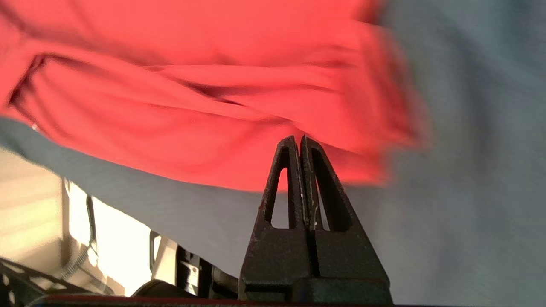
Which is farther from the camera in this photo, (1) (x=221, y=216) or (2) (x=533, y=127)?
(1) (x=221, y=216)

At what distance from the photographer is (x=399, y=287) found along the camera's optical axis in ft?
0.566

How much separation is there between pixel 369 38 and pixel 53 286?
2.245 feet

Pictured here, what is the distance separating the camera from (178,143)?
23.4 centimetres

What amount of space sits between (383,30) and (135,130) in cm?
21.8

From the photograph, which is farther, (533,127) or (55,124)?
(55,124)

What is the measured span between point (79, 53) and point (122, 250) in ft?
4.352

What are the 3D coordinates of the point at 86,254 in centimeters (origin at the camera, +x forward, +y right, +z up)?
(147.9, -99.6, -55.6)

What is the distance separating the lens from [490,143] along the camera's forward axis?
131mm

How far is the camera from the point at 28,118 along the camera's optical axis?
337 mm

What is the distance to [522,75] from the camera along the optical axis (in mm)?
120

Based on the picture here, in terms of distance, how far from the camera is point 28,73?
32.0 cm

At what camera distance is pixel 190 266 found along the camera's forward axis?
815 mm

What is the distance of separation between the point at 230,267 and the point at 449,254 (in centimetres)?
19.5

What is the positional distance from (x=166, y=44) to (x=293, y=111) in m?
0.139

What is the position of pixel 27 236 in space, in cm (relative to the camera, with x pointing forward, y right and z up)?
(138.4, -122.4, -42.9)

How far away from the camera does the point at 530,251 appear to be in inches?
5.81

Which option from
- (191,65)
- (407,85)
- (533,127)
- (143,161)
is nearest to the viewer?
(533,127)

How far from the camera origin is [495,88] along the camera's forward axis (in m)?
0.127

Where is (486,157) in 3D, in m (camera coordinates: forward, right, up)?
(0.133, 0.105, -0.003)

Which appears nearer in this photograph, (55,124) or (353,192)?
(353,192)

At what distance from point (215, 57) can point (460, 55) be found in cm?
15.7

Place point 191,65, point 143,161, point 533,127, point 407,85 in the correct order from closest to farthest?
point 533,127 → point 407,85 → point 191,65 → point 143,161
